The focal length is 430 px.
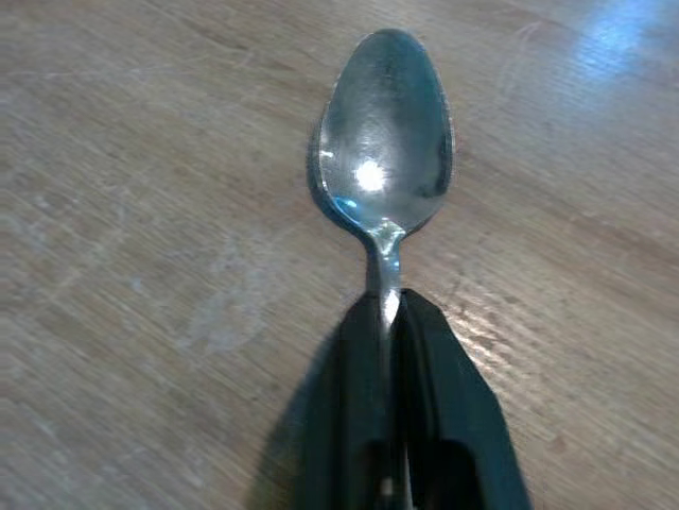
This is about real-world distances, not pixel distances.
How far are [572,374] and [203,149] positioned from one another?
10.9 cm

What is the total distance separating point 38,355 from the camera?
9.1 cm

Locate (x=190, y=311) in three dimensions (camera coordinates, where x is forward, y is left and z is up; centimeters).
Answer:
(9.8, 3.4, -1.4)

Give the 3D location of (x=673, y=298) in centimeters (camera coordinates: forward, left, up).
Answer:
(10.8, -8.5, -1.2)

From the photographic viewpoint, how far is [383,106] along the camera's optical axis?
11.4 centimetres

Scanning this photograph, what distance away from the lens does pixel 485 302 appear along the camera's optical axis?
105 millimetres

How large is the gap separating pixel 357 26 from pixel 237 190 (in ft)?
0.246

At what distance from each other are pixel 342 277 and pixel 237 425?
1.61 inches

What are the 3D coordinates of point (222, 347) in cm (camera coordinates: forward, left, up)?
(9.5, 2.6, -2.2)

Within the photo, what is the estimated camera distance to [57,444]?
0.278 feet

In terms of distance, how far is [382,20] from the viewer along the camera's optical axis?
14.6 centimetres

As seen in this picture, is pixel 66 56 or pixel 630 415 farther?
pixel 66 56

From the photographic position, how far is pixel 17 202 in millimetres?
107

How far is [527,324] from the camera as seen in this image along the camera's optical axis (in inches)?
4.07

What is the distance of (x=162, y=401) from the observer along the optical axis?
0.090 m

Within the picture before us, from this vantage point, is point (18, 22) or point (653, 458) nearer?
point (653, 458)

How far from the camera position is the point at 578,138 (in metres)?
0.129

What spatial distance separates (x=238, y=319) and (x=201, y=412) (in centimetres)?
2.1

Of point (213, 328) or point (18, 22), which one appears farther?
point (18, 22)

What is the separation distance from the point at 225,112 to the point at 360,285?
0.211 feet

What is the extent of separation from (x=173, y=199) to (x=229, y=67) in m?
0.049
